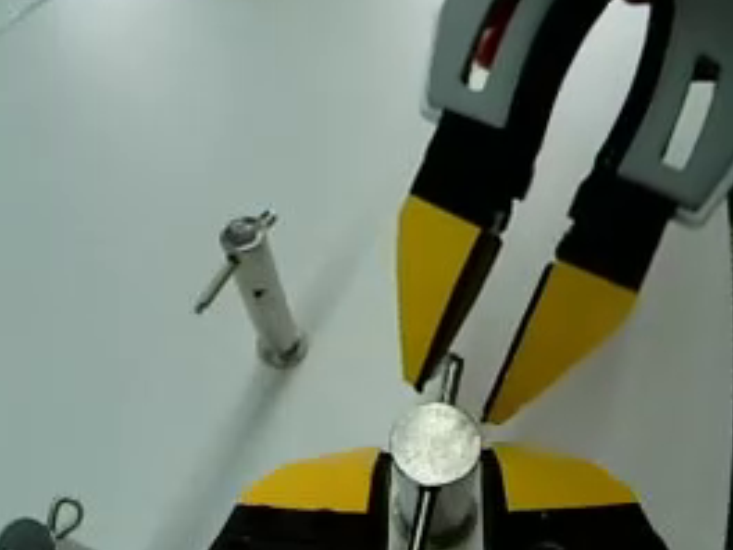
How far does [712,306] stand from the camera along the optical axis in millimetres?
207

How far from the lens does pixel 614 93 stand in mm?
299

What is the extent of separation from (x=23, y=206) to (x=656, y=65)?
11.73 inches

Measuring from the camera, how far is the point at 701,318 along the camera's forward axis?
20.5 cm

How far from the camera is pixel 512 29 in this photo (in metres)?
0.126

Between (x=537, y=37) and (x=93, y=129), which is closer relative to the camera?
(x=537, y=37)

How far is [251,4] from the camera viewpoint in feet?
1.299

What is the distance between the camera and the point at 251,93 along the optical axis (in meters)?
0.321

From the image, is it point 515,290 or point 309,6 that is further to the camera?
point 309,6

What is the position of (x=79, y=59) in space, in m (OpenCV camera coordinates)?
(-0.213, -0.147, 0.368)

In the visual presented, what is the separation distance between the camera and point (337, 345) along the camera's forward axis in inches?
8.49

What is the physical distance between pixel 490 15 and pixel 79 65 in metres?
0.342

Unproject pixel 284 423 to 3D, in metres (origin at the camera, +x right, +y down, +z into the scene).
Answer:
(-0.029, 0.052, 0.197)

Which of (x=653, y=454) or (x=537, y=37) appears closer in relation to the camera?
(x=537, y=37)

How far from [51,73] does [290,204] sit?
24.4 centimetres

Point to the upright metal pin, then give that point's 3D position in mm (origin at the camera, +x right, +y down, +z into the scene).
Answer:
(434,451), at (14, 38, 122)

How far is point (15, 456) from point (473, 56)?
213mm

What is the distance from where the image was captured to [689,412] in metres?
0.182
